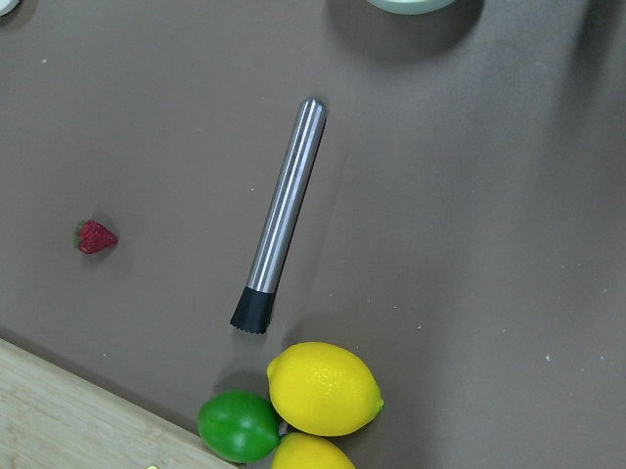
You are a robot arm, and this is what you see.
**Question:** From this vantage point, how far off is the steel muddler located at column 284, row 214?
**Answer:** 38.5 cm

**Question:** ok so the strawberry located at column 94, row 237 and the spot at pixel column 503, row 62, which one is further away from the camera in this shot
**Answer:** The strawberry located at column 94, row 237

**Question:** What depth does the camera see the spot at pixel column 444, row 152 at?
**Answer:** 37.5 cm

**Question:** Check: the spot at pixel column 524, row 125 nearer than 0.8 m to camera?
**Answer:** Yes

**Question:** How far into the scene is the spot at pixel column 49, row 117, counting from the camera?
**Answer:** 47.7 cm

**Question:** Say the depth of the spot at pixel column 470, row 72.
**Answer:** 37.5 cm

